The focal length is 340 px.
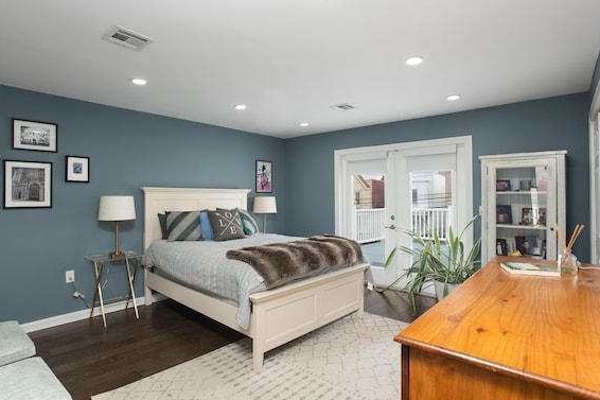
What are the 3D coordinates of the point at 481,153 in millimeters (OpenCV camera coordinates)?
(2129, -551, 4090)

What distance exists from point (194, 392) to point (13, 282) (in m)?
2.22

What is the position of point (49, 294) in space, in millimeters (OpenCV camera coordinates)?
(-2527, 949, 3352)

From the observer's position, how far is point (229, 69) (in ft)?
8.98

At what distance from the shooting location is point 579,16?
2.02m

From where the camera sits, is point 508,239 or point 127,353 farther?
point 508,239

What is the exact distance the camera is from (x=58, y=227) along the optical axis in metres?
3.41

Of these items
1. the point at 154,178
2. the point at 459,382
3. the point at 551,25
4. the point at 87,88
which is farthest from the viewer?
the point at 154,178

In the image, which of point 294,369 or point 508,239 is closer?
point 294,369

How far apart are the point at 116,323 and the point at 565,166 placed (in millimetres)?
4823

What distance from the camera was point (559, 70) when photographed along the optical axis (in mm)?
2891

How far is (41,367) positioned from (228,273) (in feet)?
4.61

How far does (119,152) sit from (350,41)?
295cm

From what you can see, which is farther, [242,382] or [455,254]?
[455,254]

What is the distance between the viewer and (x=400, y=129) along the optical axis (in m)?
4.75

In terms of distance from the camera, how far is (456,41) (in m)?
2.31

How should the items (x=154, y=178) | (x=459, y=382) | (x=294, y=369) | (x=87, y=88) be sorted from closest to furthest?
(x=459, y=382), (x=294, y=369), (x=87, y=88), (x=154, y=178)

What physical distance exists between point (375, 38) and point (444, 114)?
249 cm

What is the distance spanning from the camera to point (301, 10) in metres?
1.87

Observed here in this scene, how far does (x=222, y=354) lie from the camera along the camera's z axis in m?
2.83

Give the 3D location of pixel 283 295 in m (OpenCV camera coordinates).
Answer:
(-0.14, 0.78, 2.79)

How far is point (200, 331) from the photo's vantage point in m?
3.31

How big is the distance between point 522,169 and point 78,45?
4086mm
